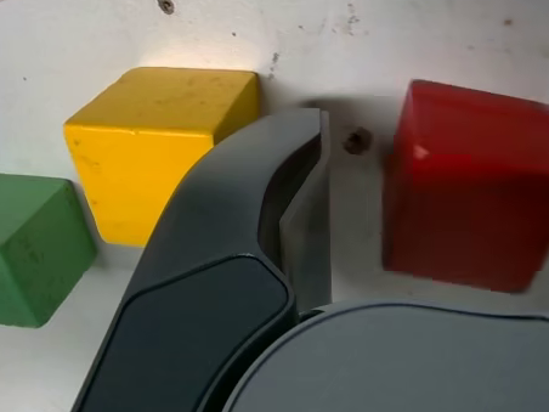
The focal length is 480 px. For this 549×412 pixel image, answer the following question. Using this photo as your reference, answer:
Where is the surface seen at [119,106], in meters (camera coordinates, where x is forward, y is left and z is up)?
(0.135, 0.043, 0.028)

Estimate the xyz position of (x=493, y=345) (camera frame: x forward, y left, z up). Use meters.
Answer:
(0.057, -0.027, -0.017)

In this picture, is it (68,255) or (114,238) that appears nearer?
(114,238)

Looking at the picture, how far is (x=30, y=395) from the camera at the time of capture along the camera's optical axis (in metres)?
0.323

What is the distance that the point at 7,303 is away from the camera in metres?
0.179

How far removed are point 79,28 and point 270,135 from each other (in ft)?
0.280

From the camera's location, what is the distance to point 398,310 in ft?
0.207

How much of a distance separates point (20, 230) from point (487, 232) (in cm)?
15.1

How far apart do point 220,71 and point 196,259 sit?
0.283 feet

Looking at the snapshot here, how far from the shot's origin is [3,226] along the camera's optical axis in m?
0.171

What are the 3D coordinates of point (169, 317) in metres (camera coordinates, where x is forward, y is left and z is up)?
(0.071, 0.015, -0.016)

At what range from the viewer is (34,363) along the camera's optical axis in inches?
11.63

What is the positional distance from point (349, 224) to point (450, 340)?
4.75 inches

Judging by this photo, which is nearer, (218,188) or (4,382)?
(218,188)

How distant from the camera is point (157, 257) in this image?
8.1 centimetres

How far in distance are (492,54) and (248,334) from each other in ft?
0.357

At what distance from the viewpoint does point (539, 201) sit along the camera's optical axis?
0.357 ft

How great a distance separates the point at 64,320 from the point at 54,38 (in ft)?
0.520

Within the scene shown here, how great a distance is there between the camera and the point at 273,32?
5.44 inches

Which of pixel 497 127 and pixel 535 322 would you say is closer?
pixel 535 322

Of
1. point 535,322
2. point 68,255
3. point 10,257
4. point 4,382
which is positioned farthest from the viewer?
point 4,382

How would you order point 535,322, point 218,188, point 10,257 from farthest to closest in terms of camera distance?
point 10,257, point 218,188, point 535,322

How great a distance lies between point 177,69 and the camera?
15.1 cm
